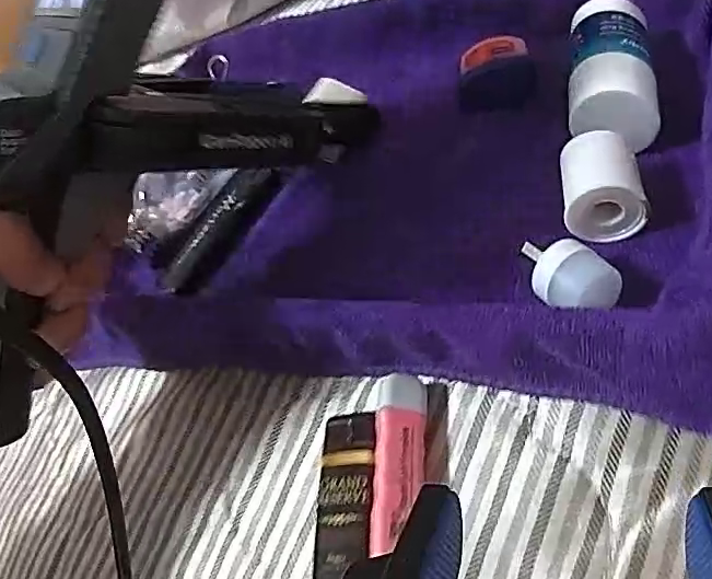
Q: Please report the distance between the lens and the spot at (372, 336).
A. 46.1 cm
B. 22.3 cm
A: B. 22.3 cm
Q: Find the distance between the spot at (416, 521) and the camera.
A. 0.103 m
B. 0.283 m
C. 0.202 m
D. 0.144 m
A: A. 0.103 m
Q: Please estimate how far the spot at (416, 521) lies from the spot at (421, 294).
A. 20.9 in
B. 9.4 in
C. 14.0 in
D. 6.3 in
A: D. 6.3 in
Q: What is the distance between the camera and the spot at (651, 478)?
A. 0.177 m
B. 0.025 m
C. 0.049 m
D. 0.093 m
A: A. 0.177 m
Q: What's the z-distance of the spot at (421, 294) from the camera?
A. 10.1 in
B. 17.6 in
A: A. 10.1 in
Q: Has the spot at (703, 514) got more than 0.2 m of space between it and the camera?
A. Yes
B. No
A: B. No
